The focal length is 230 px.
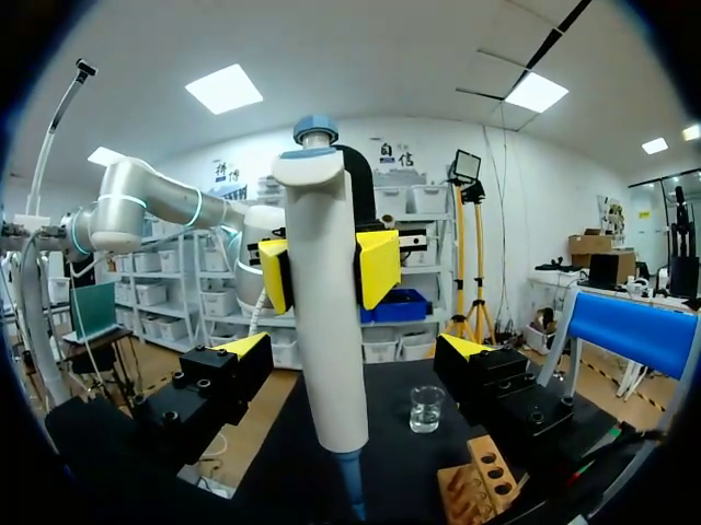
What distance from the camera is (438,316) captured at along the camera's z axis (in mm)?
1805

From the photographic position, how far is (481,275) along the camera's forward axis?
184.9 centimetres

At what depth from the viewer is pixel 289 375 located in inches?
72.07

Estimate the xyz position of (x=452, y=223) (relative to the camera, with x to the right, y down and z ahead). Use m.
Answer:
(0.776, -0.255, 1.717)

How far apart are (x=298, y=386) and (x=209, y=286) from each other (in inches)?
93.42

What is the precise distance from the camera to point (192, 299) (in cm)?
228.7

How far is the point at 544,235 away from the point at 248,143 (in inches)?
153.49

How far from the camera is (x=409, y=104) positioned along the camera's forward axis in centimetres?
202.8

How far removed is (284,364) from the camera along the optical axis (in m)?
1.80

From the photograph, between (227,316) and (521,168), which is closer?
(227,316)

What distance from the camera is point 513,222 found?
2.24m

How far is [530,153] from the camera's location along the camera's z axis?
86.91 inches

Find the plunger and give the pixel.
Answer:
[315,131]

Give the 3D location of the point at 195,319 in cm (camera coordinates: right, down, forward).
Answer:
(-182.8, 73.7, 211.1)

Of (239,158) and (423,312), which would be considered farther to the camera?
(239,158)

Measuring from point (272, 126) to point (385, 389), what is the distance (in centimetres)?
281.2

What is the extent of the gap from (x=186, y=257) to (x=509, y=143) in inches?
165.88

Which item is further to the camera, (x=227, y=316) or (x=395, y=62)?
(x=227, y=316)
